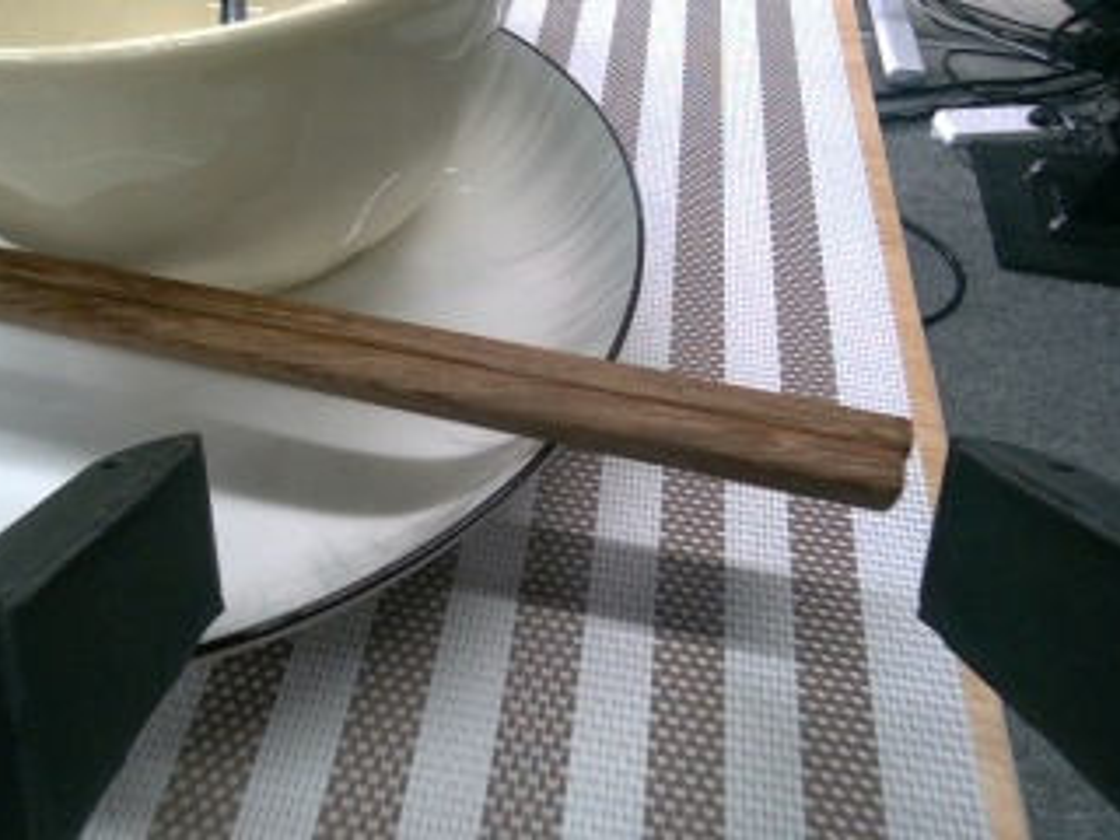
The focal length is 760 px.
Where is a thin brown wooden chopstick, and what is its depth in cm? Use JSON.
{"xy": [806, 446], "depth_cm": 8.6}
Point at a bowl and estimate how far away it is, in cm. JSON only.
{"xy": [152, 141], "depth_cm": 9.7}
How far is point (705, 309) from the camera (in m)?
0.165
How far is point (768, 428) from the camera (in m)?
0.088
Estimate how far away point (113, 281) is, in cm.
11.7
